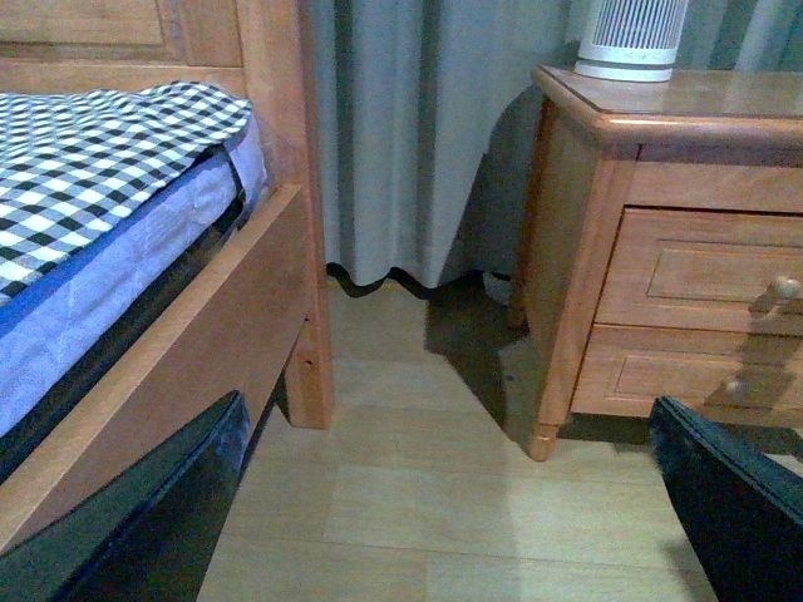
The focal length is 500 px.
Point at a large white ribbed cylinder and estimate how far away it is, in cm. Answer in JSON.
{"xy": [635, 38], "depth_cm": 62.0}
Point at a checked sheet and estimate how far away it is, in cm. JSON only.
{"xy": [99, 164], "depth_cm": 31.2}
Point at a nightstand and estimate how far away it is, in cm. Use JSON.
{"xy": [591, 213], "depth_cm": 49.9}
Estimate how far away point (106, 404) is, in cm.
25.2
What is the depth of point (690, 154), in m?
0.466
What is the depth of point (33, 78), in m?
0.525
